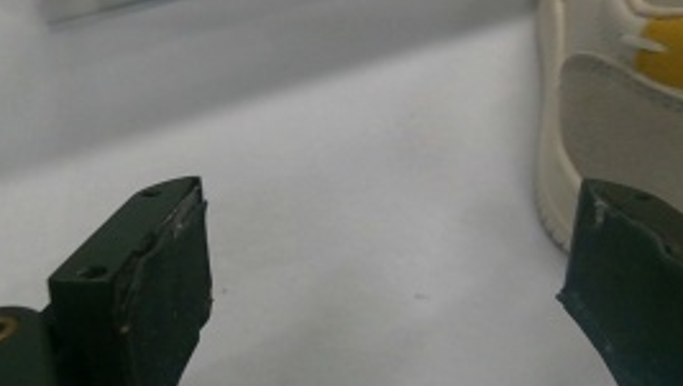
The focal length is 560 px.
Prompt: Which of pixel <446, 172> and pixel <576, 277> is at the front, depth-wise?
Response: pixel <576, 277>

Prompt: From where this photo was taken, how far away is pixel <308, 29>?
Response: 0.191 meters

Prompt: Between pixel <308, 29> and pixel <576, 277>, what's the distance?
Response: 0.131 meters

Prompt: Say how far pixel <75, 200> is from pixel <446, 172>.
Response: 0.100 meters

Prompt: How far is pixel <645, 93> from where the picture was taken?
Response: 0.112 meters

Prompt: Would you say pixel <75, 200> is behind pixel <620, 210>, depth-wise, from the camera's view? Write 1 for yes and 0 for no.
Response: 1

Prompt: Estimate the camera's range to pixel <154, 384>.
Response: 0.076 meters

Prompt: Can you measure pixel <154, 384> to pixel <645, 93>?
Response: 0.106 meters

